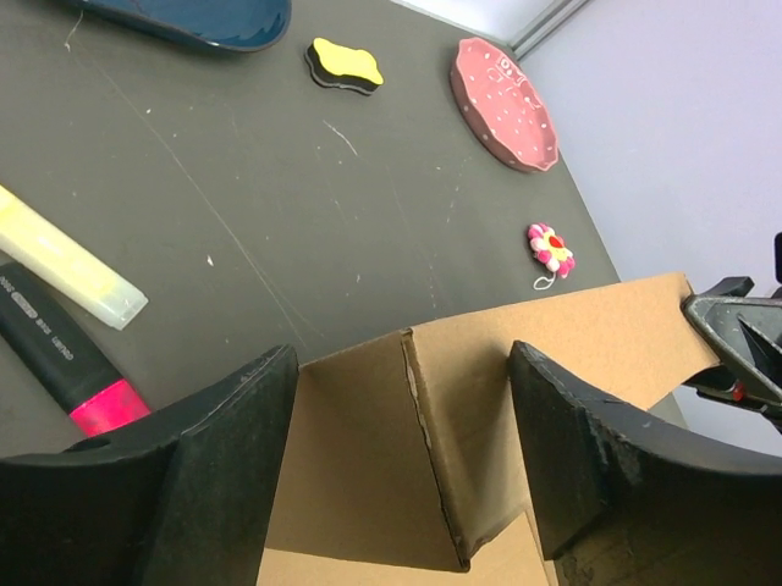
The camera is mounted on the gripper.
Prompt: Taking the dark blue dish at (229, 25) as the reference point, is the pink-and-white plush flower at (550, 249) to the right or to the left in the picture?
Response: right

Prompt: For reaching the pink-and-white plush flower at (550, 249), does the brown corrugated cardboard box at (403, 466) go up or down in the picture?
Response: up

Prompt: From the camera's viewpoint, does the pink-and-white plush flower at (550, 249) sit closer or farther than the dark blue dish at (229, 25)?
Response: farther

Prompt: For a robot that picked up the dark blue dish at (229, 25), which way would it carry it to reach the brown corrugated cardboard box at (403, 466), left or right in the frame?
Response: right

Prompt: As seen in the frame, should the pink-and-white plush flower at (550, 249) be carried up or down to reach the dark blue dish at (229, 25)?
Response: up

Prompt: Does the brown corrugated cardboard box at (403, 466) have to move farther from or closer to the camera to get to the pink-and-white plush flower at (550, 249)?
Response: farther

